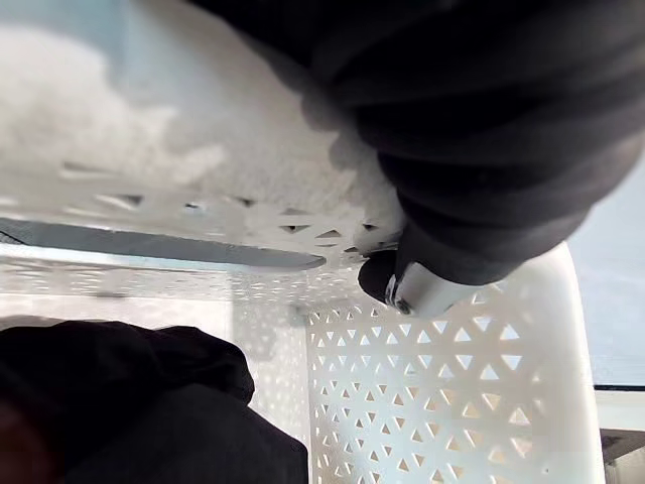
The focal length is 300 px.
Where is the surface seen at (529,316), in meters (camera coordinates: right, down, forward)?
(0.074, 0.024, 0.113)

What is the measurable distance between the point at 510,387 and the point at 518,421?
0.013 metres

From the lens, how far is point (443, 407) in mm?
155

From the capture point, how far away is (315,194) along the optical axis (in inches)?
2.93

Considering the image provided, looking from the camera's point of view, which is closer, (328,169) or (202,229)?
(328,169)

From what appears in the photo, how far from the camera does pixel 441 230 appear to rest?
7.1 cm

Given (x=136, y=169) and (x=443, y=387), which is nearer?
(x=136, y=169)

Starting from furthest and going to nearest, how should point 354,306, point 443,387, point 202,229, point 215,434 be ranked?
point 354,306 → point 443,387 → point 215,434 → point 202,229

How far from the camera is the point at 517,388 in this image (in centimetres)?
11.7

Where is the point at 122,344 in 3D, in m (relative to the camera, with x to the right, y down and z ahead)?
(-0.086, 0.038, 0.127)

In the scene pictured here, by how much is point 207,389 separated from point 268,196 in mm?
97

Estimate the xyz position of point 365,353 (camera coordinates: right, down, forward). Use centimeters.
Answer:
(2.5, 7.2, 21.6)

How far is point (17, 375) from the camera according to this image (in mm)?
102

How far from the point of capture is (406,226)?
9.2 centimetres

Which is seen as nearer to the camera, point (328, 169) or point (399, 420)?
point (328, 169)

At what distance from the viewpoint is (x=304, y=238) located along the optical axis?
0.319ft

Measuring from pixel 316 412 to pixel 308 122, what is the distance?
274 mm

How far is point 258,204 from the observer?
0.077 meters

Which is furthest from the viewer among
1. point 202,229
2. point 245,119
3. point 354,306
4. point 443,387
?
point 354,306

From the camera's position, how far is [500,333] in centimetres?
12.1

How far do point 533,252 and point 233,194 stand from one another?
0.226 feet

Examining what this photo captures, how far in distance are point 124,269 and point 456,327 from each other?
159mm

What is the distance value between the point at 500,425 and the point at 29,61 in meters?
0.167
